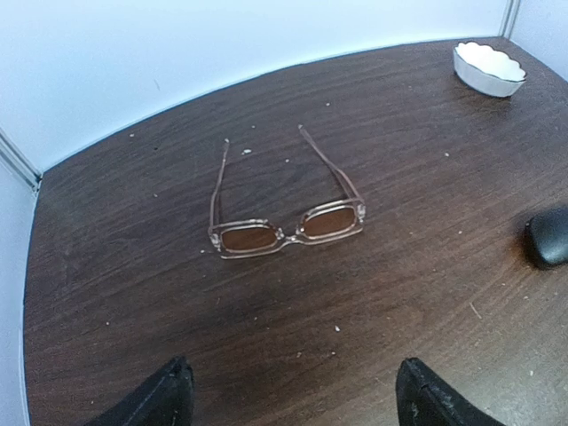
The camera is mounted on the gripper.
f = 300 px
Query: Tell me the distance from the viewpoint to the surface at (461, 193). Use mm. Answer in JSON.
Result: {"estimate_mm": 302}
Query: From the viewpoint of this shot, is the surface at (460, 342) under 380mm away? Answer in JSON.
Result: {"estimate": true}
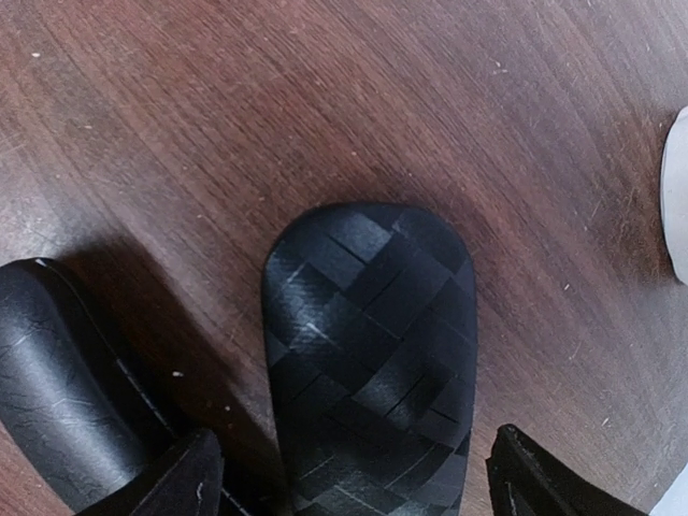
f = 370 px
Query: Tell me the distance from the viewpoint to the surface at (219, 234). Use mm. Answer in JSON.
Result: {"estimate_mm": 110}
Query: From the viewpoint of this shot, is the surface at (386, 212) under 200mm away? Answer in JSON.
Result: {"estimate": true}
